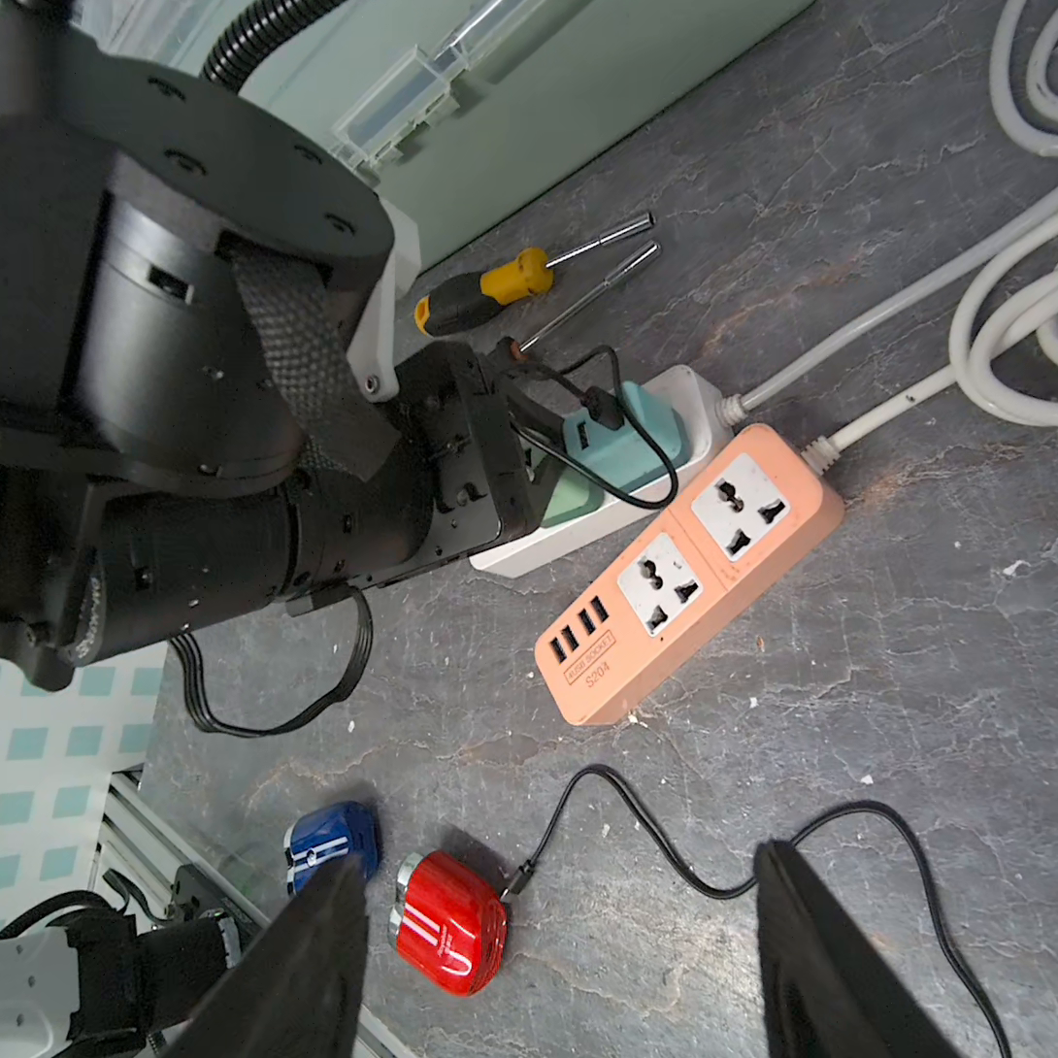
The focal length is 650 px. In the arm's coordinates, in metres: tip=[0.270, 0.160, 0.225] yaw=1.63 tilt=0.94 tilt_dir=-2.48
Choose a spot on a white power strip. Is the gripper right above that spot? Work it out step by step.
White power strip: at (679, 384)
Going straight down, the gripper lands at: (886, 800)
Offset right in the picture: about -0.064 m
Offset up in the picture: about 0.173 m
Picture right, in the arm's axes = (cos(yaw), sin(yaw)) = (cos(1.63), sin(1.63)) = (-0.059, 0.998)
Picture up, in the arm's axes = (-sin(yaw), cos(yaw)) = (-0.998, -0.059)
Move = offset right * picture right + offset up * picture up = -0.064 * (-0.059, 0.998) + 0.173 * (-0.998, -0.059) = (-0.169, -0.074) m
Goal = tip + move = (0.270, 0.160) + (-0.169, -0.074) = (0.101, 0.086) m
Distance to move = sqrt((-0.169)^2 + (-0.074)^2) = 0.184 m
Lined up (within 0.02 m)? 0.184 >= 0.02, so no
